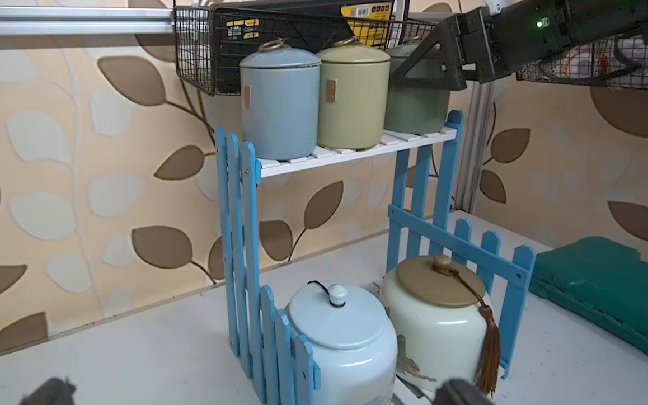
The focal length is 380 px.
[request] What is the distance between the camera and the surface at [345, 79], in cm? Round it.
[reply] I'd estimate 38 cm.
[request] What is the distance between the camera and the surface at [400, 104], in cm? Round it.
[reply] I'd estimate 46 cm.
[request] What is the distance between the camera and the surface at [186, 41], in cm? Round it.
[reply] I'd estimate 46 cm.
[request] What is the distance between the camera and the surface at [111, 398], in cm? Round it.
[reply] I'd estimate 43 cm.
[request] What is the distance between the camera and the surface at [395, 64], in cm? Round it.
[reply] I'd estimate 45 cm.
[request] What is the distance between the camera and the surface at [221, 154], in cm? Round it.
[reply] I'd estimate 41 cm.
